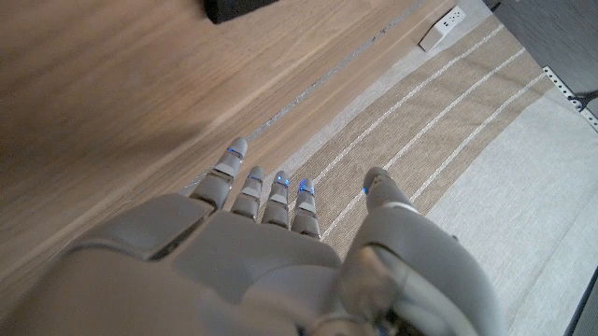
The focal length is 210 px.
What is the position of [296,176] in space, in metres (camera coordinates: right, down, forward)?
(-0.015, 0.004, 0.534)

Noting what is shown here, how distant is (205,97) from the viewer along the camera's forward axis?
0.533 feet

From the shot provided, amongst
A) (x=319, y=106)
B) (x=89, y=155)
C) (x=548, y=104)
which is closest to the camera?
(x=89, y=155)

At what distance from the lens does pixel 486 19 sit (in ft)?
2.48

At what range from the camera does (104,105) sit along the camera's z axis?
0.366 feet

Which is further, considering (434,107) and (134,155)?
(434,107)

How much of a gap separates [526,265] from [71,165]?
89.2 cm

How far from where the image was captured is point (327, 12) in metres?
0.20

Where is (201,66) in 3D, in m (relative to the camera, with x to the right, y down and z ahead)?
(-0.068, -0.067, 0.139)

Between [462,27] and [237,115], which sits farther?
[462,27]

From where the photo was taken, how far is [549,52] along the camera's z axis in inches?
51.66

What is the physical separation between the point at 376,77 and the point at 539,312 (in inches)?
28.32

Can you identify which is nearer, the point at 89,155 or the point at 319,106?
the point at 89,155

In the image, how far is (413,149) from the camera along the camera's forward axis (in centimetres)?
59.6

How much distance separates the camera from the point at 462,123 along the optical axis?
637 millimetres

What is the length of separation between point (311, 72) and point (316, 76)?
2.1cm

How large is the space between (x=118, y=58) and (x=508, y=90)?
3.248 feet

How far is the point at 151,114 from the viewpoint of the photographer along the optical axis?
0.454 feet

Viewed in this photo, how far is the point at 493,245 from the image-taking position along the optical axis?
56.1cm

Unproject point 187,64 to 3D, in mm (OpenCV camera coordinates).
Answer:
(-72, -64, 131)

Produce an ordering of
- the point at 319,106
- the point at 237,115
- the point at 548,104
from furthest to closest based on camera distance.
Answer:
the point at 548,104 → the point at 319,106 → the point at 237,115

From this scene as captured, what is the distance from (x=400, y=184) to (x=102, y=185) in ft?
1.92

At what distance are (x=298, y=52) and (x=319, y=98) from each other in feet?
0.54
